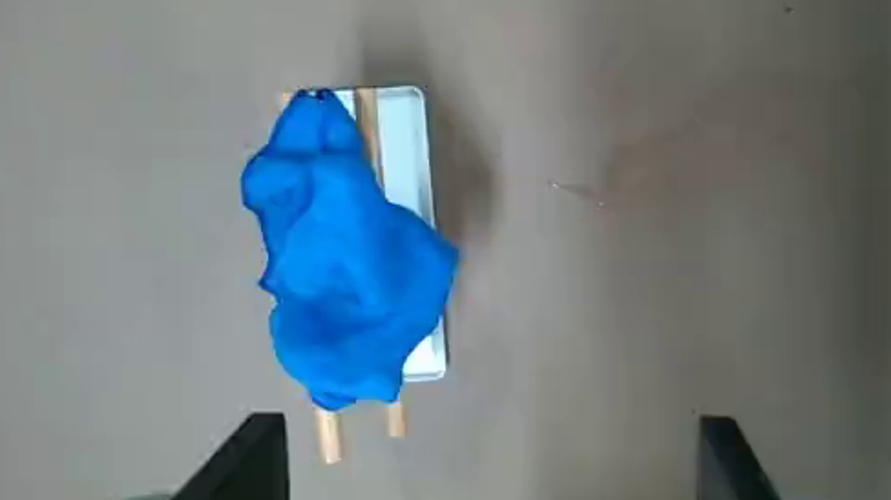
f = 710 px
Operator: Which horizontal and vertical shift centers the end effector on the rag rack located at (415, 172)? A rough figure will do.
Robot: Left by 4 inches; up by 1 inch
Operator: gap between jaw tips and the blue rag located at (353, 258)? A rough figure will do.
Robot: Roughly 11 inches
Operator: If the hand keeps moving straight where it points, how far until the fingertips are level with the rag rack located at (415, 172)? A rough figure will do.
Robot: Roughly 16 inches
